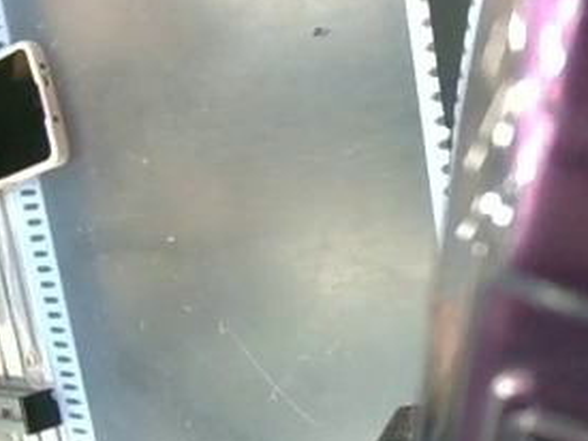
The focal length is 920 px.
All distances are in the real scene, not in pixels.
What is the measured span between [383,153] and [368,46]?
50 mm

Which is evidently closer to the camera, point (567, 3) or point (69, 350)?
point (567, 3)

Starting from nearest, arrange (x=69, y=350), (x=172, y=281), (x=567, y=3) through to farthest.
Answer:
(x=567, y=3)
(x=172, y=281)
(x=69, y=350)

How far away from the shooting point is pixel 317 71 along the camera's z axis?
18.78 inches

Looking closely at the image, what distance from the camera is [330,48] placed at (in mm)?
468

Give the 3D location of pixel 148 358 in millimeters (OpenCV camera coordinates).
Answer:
(-92, 91, 627)

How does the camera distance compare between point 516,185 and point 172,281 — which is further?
point 172,281

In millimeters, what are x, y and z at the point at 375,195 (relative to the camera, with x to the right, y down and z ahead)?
(41, -12, 461)

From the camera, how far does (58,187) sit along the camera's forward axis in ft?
2.185

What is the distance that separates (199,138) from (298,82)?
3.44 inches

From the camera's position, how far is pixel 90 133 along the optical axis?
62.8cm

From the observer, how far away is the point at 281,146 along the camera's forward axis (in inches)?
19.87

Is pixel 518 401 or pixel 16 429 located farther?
pixel 16 429

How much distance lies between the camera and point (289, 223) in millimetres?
509

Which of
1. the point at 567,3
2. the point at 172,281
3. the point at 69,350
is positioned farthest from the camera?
the point at 69,350

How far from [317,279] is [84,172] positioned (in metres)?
0.210

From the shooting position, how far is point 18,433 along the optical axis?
72.7cm

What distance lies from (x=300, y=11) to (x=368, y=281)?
5.43 inches

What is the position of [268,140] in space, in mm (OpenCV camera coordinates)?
(-11, -42, 511)

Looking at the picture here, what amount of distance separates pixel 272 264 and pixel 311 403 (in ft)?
0.266

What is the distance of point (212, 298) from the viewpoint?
0.569 m

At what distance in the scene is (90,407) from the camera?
69.0 cm

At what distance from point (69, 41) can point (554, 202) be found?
23.91 inches
